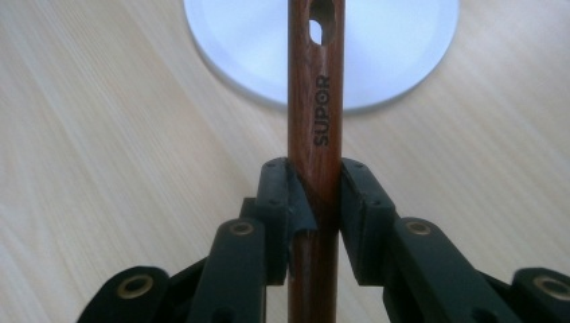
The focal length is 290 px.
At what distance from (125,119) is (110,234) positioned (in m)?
0.077

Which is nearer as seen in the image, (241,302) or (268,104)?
(241,302)

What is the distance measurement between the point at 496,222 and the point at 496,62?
0.403 feet

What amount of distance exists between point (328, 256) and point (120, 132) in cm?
17.1

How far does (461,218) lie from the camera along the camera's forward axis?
19.0cm

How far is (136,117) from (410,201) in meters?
0.193

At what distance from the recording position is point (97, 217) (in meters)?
0.182

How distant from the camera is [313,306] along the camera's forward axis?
9.2cm

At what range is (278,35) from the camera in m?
0.209

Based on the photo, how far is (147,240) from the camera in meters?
0.180

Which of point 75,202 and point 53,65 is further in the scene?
point 53,65

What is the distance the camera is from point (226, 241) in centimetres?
6.5

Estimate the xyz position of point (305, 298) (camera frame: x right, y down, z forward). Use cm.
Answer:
(0.7, 4.3, 9.2)

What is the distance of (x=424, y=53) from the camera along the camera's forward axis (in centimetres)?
21.0

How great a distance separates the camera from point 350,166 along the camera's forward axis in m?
0.095

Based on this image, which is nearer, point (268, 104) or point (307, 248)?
point (307, 248)

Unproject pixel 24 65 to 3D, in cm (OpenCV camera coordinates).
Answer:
(-18.6, -6.9, 20.8)

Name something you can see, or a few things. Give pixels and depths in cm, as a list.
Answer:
- reddish-brown wooden handle (316, 121): 9.0 cm
